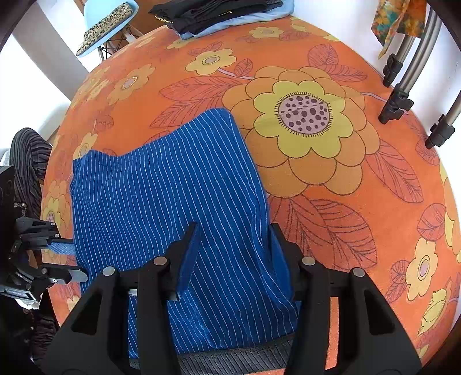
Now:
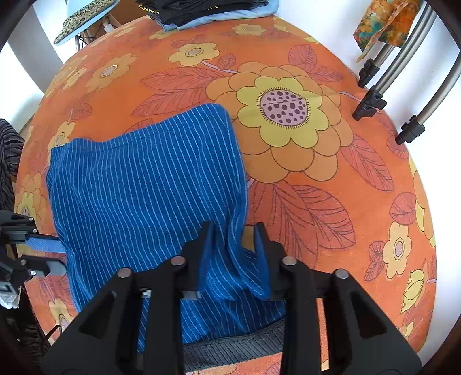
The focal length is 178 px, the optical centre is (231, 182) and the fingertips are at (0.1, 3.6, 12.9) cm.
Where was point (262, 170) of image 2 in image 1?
[279, 184]
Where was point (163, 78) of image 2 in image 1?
[180, 88]
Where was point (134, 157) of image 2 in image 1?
[146, 169]
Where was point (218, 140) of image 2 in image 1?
[226, 146]
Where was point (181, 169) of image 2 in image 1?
[191, 179]
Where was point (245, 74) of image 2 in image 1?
[262, 80]
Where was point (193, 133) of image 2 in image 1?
[200, 141]
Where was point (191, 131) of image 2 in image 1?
[199, 140]
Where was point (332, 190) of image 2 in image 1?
[355, 204]
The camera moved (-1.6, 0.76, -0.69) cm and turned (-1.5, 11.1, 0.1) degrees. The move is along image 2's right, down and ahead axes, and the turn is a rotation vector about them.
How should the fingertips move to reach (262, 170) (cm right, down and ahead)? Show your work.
Match in image 1: (279, 184)
Lens distortion: small
Corrected for the turn = (279, 184) rotated by (1.5, -11.1, -0.1) degrees = (243, 179)
Disparity in x = 243 − 262 = -19 px
Pixels from centre = 243 − 231 = 12 px
Depth = (focal length × move right − pixels from centre × move ahead) ÷ disparity = (178 × (-1.6) − 12 × (-0.69)) ÷ (-19) = (-284.8 − (-8.28)) ÷ (-19) = -276.52 ÷ (-19) = 14.6 cm
Right of the camera = (x − centre x) × depth ÷ focal length = (262 − 231) × 14.6 ÷ 178 = 2.5 cm
Down from the camera = (y − centre y) × depth ÷ focal length = (170 − 182) × 14.6 ÷ 178 = -1.0 cm
Offset = (right, down, depth) − fingertips = (2.5, -1.0, 14.6) − (0.1, 3.6, 12.9) = (2.4, -4.6, 1.7) cm
Between the fingers? no
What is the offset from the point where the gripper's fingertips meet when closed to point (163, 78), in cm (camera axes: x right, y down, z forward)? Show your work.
Match in image 1: (180, 88)
Lens distortion: too large to triangulate
Estimated depth ≈ 18.8 cm
Right of the camera ≈ -8.8 cm
Down from the camera ≈ -13.3 cm
Offset = (right, down, depth) − fingertips = (-8.8, -13.3, 18.8) − (0.1, 3.6, 12.9) = (-8.9, -16.9, 5.9) cm
Between the fingers? no
